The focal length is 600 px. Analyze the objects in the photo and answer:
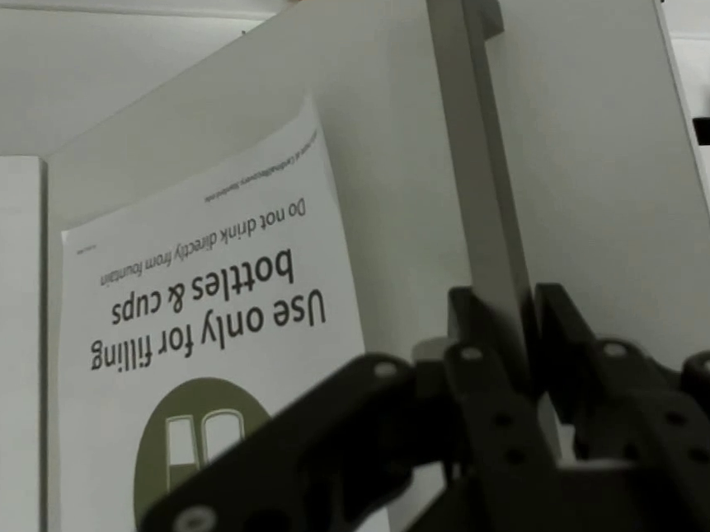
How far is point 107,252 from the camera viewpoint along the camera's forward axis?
33.2cm

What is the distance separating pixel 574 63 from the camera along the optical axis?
0.183m

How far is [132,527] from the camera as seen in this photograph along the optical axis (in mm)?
289

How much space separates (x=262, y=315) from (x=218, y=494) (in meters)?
0.161

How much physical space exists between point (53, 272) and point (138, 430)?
5.49 inches

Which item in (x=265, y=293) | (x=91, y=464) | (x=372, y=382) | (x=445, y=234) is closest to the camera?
(x=372, y=382)

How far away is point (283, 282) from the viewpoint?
0.242m

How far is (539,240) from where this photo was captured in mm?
186

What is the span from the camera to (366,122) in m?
0.226

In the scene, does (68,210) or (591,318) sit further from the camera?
(68,210)

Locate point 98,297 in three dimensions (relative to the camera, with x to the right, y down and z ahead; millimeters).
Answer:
(-135, 17, 331)

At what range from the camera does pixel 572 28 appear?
18.4 centimetres

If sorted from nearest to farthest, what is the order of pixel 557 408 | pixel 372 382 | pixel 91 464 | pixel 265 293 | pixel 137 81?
pixel 372 382 → pixel 557 408 → pixel 265 293 → pixel 91 464 → pixel 137 81

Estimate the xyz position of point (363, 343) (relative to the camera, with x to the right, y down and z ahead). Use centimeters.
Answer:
(0.3, 2.7, 21.6)

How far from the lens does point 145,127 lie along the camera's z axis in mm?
329

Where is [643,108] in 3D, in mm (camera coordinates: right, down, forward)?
(84, -46, 170)

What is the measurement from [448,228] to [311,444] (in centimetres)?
11.5

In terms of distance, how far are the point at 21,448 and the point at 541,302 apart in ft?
1.064

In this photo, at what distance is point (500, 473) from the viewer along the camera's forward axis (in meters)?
0.083

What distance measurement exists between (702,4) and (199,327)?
1039mm

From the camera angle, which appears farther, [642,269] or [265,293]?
[265,293]

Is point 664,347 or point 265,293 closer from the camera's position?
point 664,347

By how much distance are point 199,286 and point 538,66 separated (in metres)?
0.171
